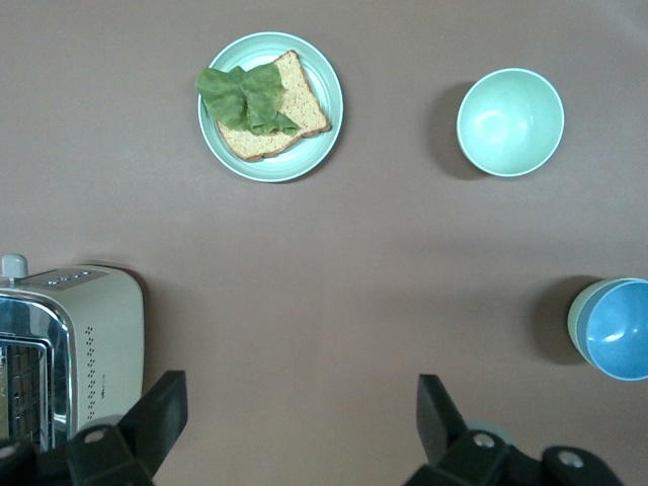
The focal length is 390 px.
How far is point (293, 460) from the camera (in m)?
0.619
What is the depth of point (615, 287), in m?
0.501
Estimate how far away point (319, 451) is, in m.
0.616
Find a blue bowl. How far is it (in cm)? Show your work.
Pixel: (622, 329)
Edges: (611, 280), (611, 377)
Size in pixels = 377 − 280 = 97 px
Physical size ≈ 13.4 cm
Distance = focal length × physical size / size in pixels = 390 × 13.4 / 97 = 53.9 cm
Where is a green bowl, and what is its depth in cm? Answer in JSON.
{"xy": [576, 322], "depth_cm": 53.1}
